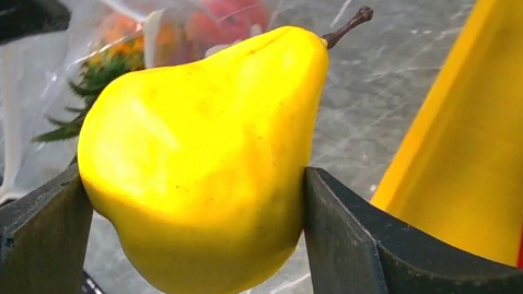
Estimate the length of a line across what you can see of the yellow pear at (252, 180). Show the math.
True size ≈ 6.3 cm
Opposite edges: (214, 54), (278, 267)
Apparent size = sqrt((278 - 214)^2 + (267 - 54)^2) = 222 px
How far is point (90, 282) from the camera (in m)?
0.462
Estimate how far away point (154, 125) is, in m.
0.123
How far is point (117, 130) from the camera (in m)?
0.125
